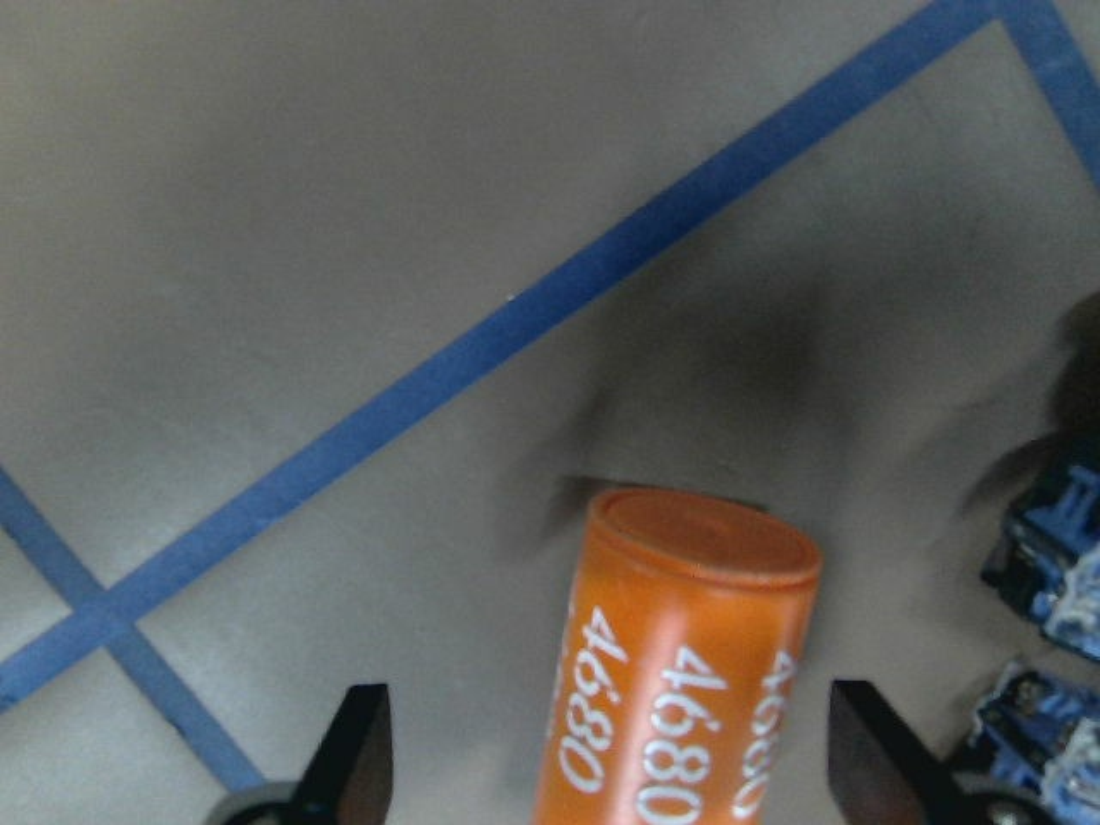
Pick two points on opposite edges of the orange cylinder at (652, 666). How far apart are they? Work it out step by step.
Actual size: about 4.3 cm
Opposite edges: (562, 649), (787, 692)
Apparent size = sqrt((787 - 562)^2 + (692 - 649)^2) = 229 px
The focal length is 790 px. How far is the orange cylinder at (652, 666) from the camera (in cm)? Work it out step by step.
Depth = focal length * actual size / apparent size = 790 * 4.3 / 229 = 14.8 cm
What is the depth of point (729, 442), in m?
0.177
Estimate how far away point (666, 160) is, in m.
0.166
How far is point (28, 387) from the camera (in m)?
0.179
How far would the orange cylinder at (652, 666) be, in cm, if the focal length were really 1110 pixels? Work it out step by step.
Depth = focal length * actual size / apparent size = 1110 * 4.3 / 229 = 20.8 cm
